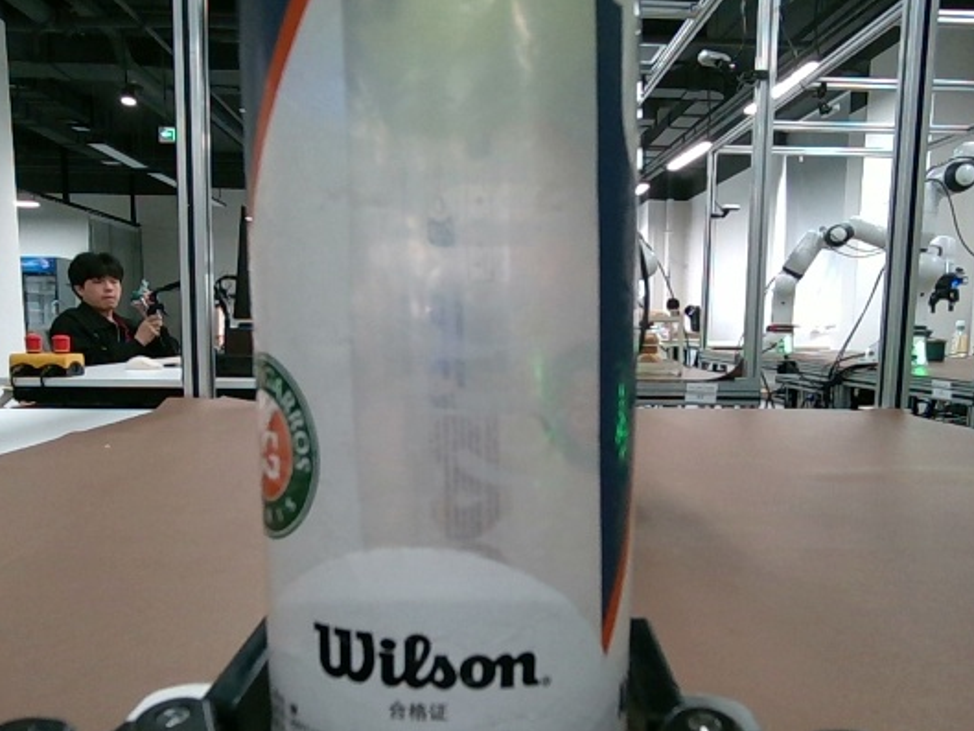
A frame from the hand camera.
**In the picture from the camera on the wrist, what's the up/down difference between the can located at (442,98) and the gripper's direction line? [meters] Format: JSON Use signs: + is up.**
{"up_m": 0.108}

